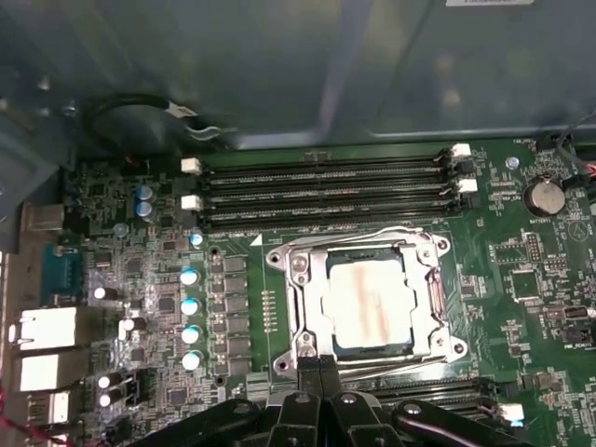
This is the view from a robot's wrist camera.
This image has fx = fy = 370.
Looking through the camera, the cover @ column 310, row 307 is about 19.0 centimeters away.
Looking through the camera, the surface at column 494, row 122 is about 20.8 centimeters away.
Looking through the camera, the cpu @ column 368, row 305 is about 19.0 centimeters away.
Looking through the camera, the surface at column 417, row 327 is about 19.1 centimeters away.
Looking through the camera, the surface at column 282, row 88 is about 16.1 centimeters away.
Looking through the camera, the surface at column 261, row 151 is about 21.3 centimeters away.
